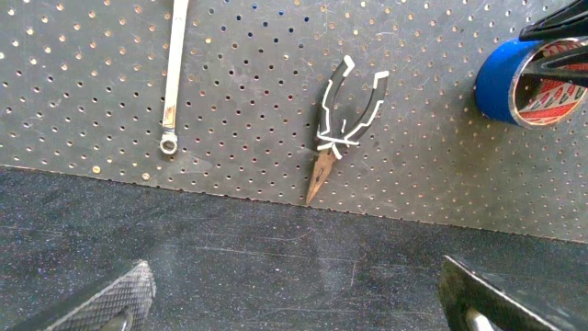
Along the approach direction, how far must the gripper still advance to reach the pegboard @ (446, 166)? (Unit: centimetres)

approx. 27.6 centimetres

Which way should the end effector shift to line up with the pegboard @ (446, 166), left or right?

right

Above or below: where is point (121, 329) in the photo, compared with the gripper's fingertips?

below

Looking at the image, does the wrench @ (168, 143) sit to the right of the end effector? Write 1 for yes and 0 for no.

0

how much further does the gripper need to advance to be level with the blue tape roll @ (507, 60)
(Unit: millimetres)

approx. 261 millimetres

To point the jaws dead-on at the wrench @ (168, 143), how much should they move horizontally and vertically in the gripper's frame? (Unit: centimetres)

14.8 centimetres to the left, 5.2 centimetres down

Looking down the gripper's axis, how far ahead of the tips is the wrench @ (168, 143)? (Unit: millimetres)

approx. 229 millimetres

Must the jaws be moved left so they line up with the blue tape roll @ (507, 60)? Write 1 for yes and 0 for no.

0

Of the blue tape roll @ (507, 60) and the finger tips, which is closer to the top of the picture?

the blue tape roll @ (507, 60)

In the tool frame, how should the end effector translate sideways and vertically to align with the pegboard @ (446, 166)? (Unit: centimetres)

18.2 centimetres to the right, 9.3 centimetres down

